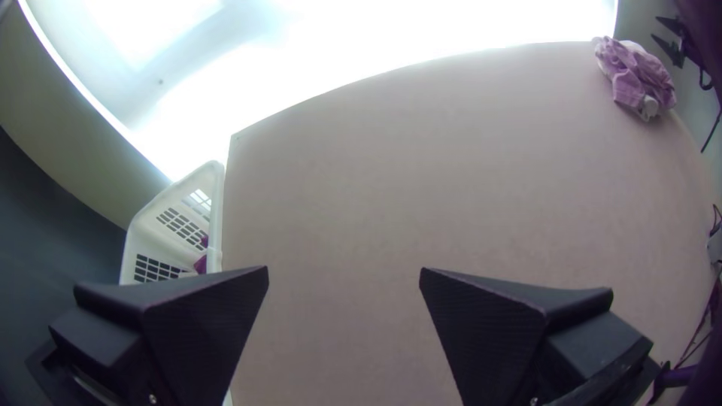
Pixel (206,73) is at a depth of 0.537 m.
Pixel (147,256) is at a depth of 0.569 m.
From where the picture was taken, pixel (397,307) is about 0.267 m away.
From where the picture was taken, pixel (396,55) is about 0.593 m away.
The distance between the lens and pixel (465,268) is 0.264 m.
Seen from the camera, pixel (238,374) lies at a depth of 0.274 m.
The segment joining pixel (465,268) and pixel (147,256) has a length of 0.753 m.
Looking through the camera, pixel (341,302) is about 0.290 m away.
